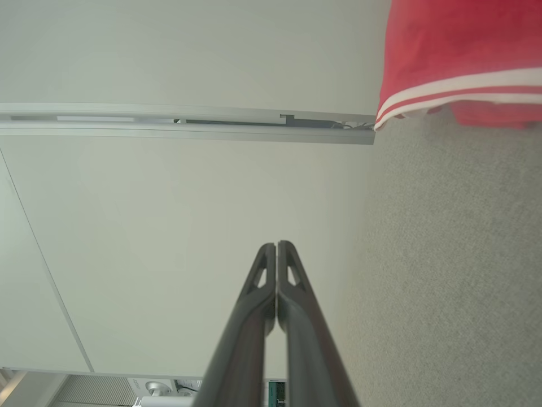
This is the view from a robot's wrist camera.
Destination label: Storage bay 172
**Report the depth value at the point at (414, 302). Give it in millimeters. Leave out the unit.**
255

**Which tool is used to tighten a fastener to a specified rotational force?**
A torque wrench

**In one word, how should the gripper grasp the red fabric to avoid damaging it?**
Gently

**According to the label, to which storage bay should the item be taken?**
Storage bay 172

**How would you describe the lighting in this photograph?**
The scene is lit by soft, diffuse light without harsh shadows.

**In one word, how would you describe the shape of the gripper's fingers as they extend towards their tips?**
Tapered

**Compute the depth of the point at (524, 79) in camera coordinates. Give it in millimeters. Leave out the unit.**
120

